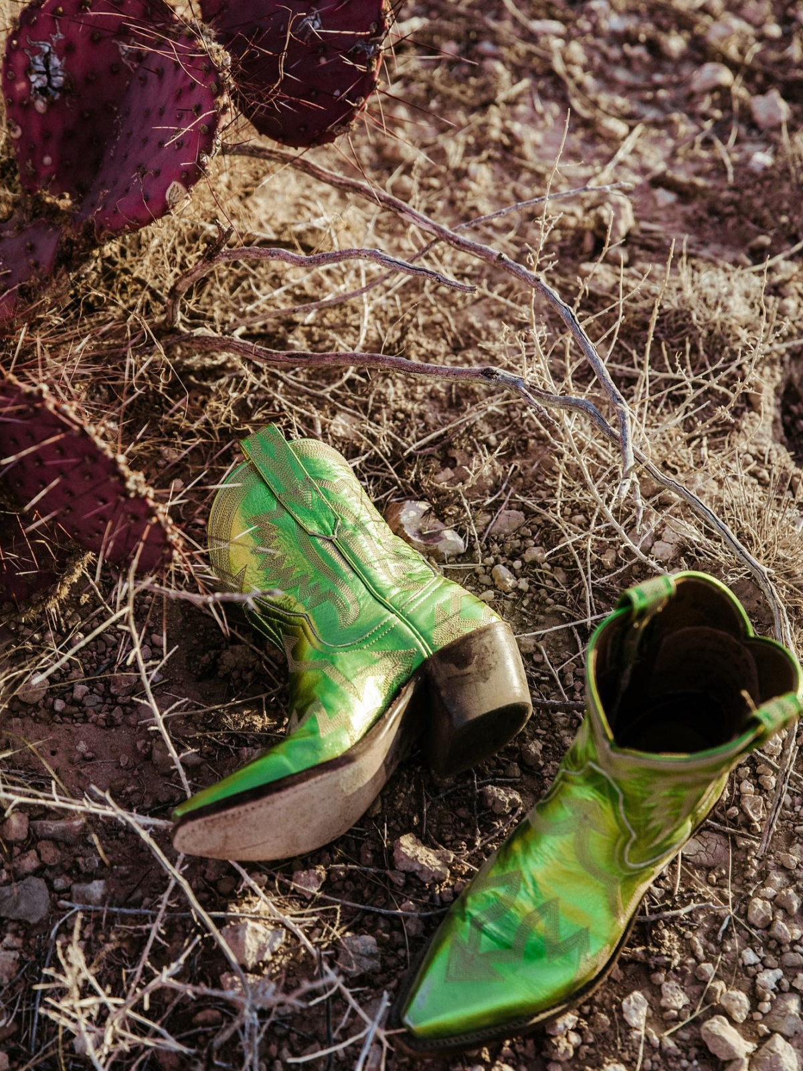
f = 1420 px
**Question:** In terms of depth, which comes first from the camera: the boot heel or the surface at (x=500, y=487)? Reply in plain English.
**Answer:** The boot heel, by the look of it.

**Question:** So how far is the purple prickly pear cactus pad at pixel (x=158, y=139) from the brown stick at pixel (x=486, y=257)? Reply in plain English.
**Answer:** The distance is about 24.0 cm.

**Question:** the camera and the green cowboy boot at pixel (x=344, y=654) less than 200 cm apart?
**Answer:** yes

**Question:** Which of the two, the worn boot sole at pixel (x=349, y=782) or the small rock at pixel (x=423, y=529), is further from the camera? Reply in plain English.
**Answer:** That's the small rock.

